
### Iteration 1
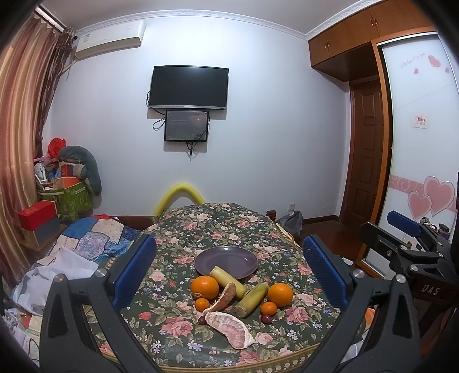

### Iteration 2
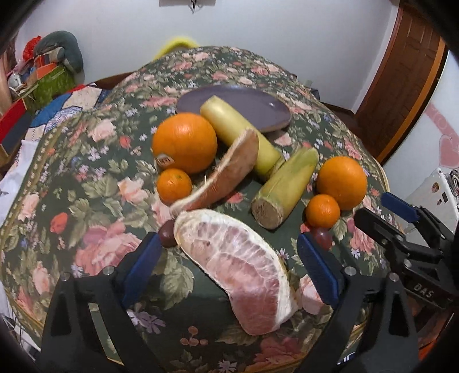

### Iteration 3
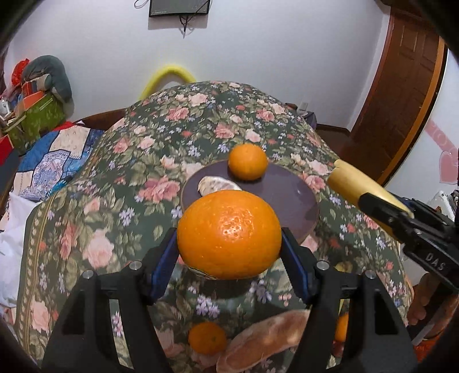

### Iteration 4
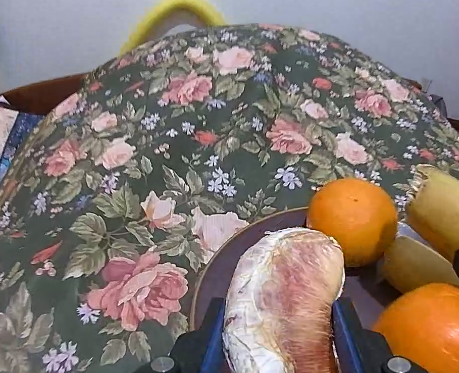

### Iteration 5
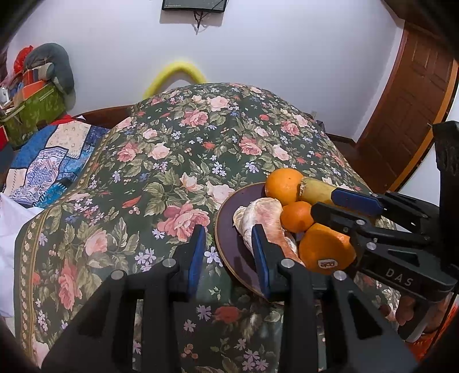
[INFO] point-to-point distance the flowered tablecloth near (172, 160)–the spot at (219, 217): 0.12 m
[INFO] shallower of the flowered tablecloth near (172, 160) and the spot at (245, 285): The spot at (245, 285)
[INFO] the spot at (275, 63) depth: 1.10 m
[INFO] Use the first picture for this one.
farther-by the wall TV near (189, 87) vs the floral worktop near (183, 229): 0.66 m
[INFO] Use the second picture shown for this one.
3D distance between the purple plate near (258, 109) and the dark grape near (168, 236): 0.26 m
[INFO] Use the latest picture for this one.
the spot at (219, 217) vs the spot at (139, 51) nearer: The spot at (219, 217)
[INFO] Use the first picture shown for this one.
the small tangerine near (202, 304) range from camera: 0.32 m
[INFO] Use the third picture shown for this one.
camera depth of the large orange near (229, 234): 0.08 m
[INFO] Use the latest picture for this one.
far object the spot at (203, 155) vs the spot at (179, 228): The spot at (203, 155)
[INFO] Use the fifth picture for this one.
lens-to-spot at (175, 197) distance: 0.22 m
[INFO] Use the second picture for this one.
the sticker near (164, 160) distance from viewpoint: 0.16 m
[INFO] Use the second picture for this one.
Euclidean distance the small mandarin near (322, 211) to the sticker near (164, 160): 0.16 m
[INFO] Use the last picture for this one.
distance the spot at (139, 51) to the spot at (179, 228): 1.27 m
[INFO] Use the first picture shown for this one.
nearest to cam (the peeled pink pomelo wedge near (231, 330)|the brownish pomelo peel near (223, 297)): The peeled pink pomelo wedge
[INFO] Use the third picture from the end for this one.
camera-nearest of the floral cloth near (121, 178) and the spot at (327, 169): The floral cloth near (121, 178)
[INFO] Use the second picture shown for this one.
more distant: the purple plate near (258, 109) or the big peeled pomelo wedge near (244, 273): The purple plate
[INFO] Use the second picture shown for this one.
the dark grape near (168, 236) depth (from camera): 0.13 m
